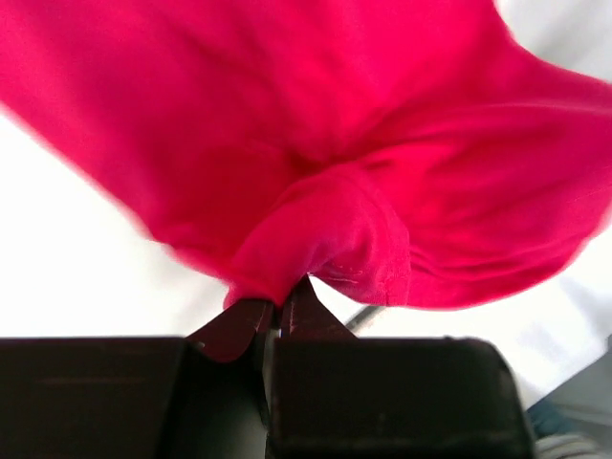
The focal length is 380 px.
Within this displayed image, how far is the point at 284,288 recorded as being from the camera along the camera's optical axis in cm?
11.3

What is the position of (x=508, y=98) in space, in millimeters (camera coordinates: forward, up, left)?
(172, 62, -97)

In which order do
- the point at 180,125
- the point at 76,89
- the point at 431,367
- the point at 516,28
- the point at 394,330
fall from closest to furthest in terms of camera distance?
the point at 431,367, the point at 76,89, the point at 180,125, the point at 516,28, the point at 394,330

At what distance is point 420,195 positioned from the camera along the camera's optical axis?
0.536 feet

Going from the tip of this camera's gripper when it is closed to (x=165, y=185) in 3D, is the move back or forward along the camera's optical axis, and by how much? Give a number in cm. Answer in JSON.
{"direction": "forward", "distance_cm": 3.4}

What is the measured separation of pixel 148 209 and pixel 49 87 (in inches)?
2.60

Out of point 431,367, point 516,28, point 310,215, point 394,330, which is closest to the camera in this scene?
point 431,367

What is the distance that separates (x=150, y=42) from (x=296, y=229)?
0.103 meters

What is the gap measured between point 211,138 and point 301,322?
0.123 m

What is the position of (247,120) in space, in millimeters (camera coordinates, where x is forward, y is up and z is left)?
(185, 56, 25)

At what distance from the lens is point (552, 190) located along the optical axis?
161 mm

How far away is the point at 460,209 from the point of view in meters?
0.161

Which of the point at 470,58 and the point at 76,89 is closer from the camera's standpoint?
the point at 76,89

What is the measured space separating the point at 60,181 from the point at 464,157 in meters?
0.186

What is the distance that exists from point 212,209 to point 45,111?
82 millimetres

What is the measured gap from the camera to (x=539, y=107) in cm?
16.1

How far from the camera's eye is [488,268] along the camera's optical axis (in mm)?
155

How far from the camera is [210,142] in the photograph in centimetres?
18.3

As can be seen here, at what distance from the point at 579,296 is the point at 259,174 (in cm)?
50.9

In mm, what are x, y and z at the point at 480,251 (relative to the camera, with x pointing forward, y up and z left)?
(155, -8, -76)

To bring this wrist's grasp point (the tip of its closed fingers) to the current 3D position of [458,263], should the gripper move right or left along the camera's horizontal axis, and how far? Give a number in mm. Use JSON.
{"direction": "right", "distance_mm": 71}

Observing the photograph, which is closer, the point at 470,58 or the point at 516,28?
the point at 470,58

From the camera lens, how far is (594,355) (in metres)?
0.707

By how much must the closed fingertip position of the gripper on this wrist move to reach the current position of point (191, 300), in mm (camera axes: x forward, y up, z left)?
(98, -28, 65)

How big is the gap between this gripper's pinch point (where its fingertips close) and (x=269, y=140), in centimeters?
7.8

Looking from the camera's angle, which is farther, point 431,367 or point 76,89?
point 76,89

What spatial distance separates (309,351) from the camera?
0.111 ft
